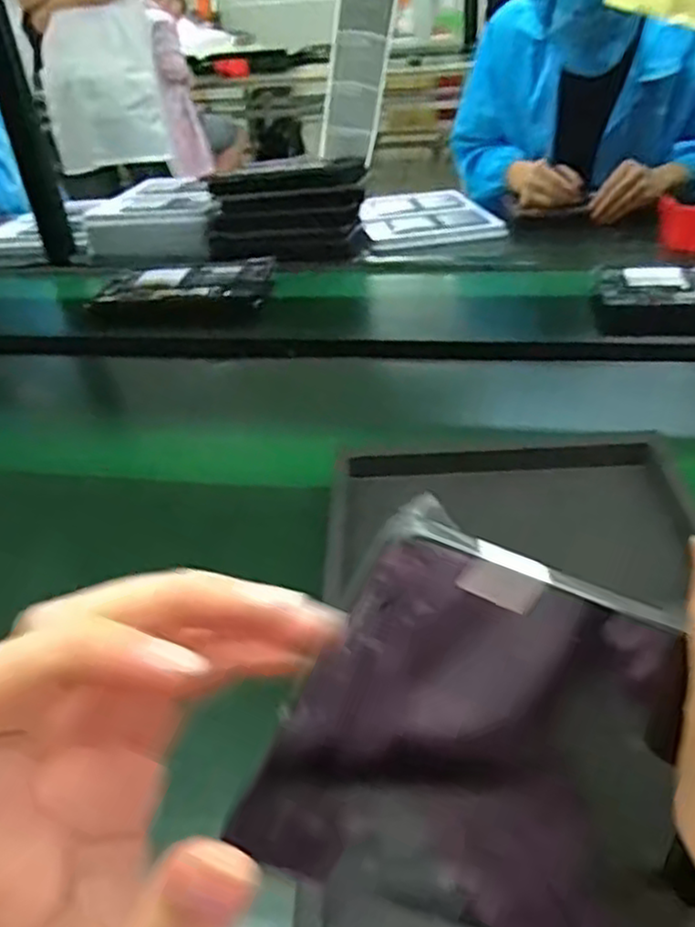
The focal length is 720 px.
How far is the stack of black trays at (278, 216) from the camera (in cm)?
132.2
